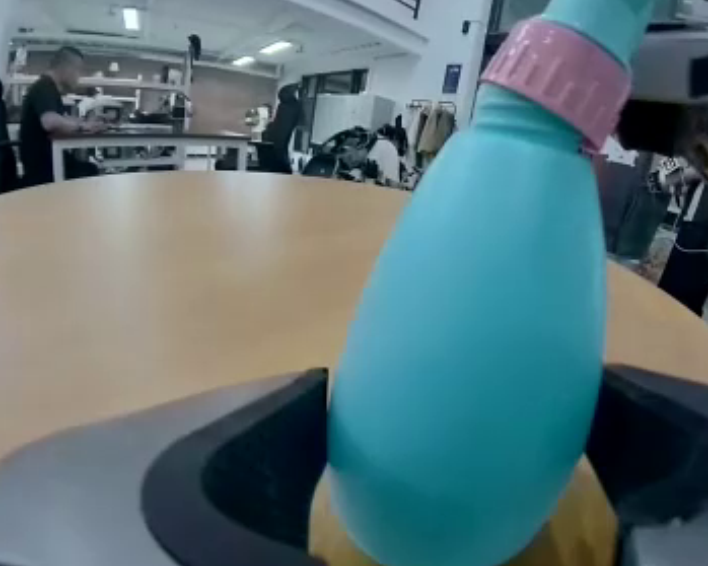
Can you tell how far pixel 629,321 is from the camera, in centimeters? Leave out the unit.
21.8

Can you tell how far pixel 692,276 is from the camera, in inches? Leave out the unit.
28.4

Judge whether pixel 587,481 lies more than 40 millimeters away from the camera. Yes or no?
Yes

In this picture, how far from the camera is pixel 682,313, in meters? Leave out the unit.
0.218

